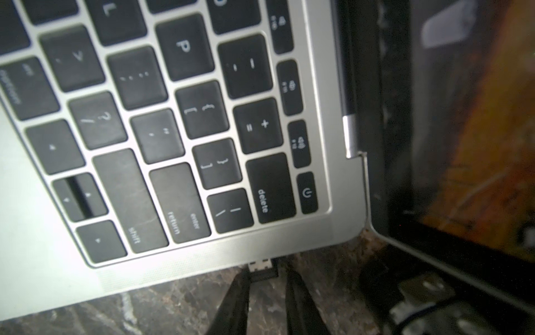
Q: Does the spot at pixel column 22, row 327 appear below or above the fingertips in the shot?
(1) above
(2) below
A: (2)
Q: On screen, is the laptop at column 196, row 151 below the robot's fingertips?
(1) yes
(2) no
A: (2)
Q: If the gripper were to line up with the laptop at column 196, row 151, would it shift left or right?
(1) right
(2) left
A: (2)
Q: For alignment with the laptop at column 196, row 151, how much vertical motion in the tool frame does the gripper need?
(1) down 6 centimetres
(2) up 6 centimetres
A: (2)
